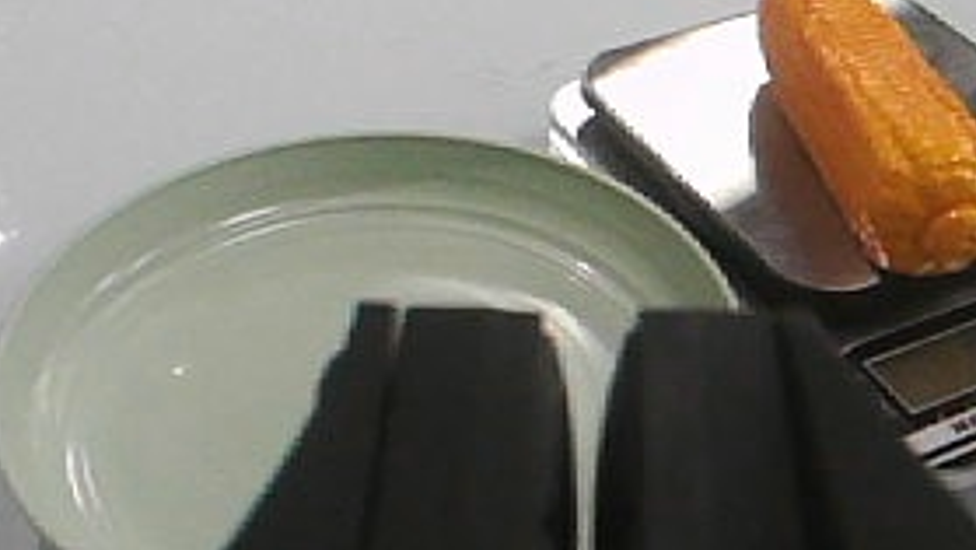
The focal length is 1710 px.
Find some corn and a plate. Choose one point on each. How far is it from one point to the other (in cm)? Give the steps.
Corn: pixel (904, 155), depth ≈ 46.6 cm
Plate: pixel (155, 369), depth ≈ 46.9 cm
Offset in the image plane ≈ 21.2 cm
Depth offset = 46.9 - 46.6 = 0.3 cm
Straight-line distance = sqrt(offset in the image plane^2 + depth offset^2) = sqrt(21.2^2 + 0.3^2) = 21.2 cm
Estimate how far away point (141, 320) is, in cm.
48.2
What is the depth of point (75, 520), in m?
0.413
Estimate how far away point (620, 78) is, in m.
0.560
